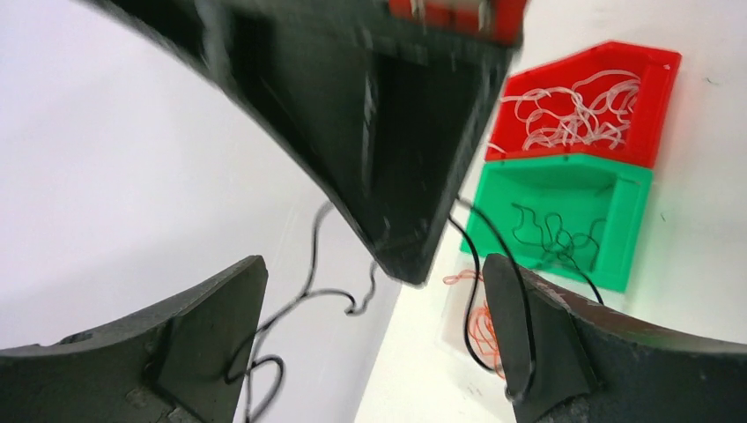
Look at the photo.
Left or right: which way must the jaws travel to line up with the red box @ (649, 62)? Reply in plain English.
With the gripper as reference, the red box @ (649, 62) sits to the right.
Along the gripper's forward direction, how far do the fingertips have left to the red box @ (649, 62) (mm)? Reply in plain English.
Along the gripper's pointing direction, the red box @ (649, 62) lies ahead of the fingertips by 267 mm.
